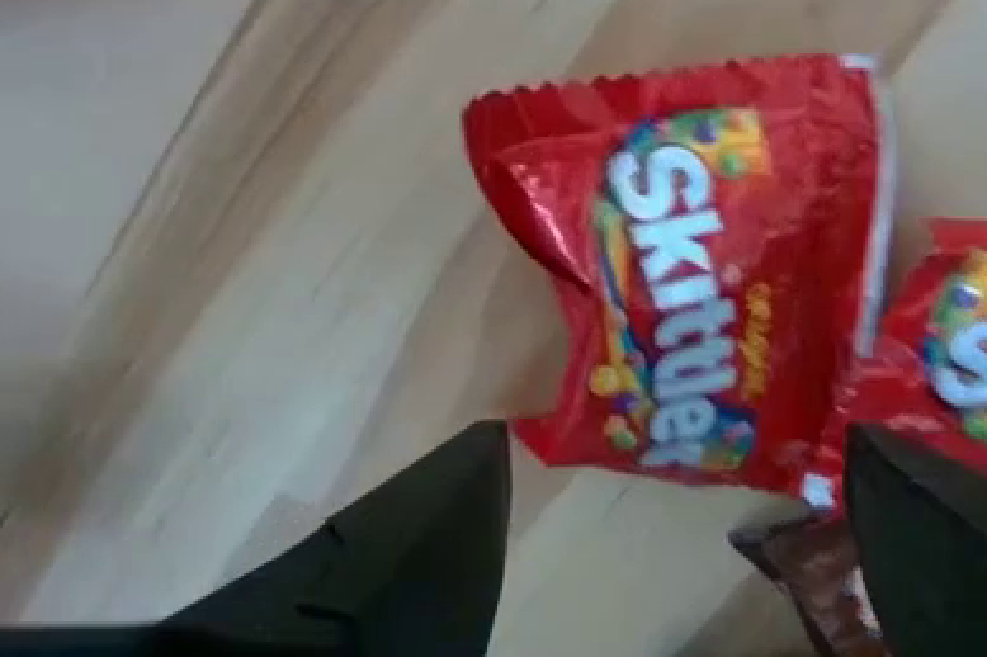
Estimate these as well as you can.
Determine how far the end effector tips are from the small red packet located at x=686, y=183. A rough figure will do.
Close to 4 centimetres.

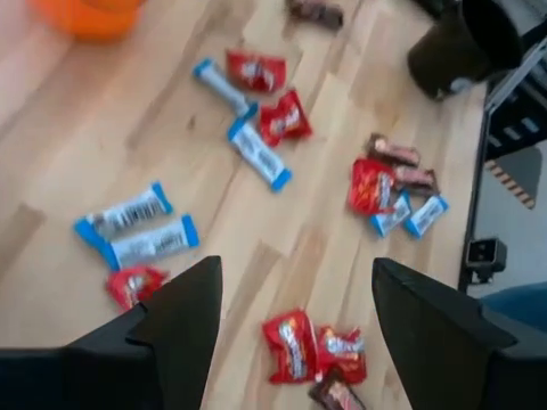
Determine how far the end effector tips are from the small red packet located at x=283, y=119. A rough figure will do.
Close to 37 centimetres.

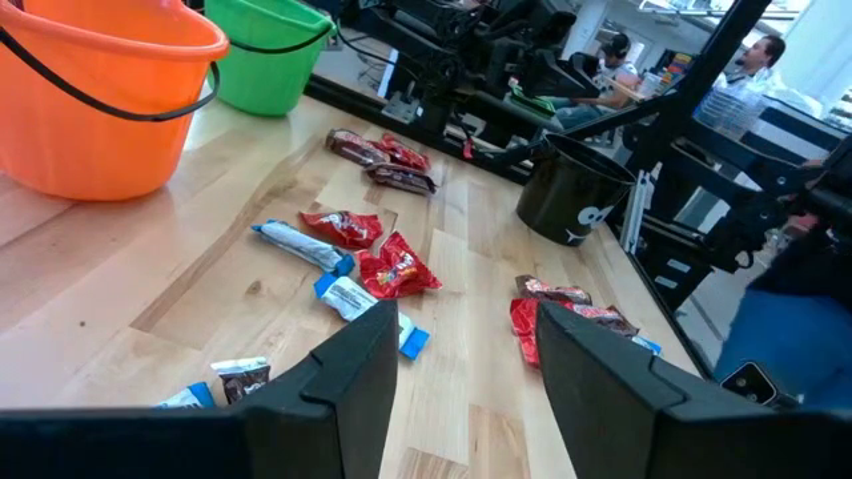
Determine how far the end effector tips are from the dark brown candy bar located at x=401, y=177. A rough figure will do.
Close to 45 centimetres.

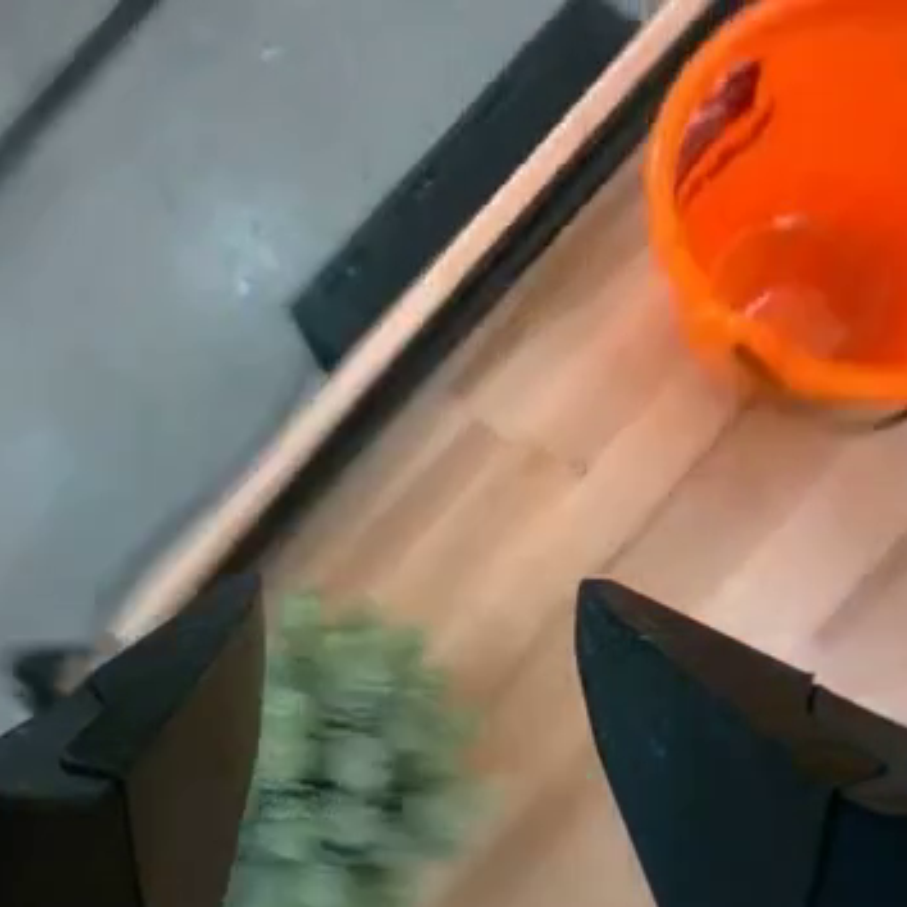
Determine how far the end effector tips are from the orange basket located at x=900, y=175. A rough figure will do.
Close to 40 centimetres.

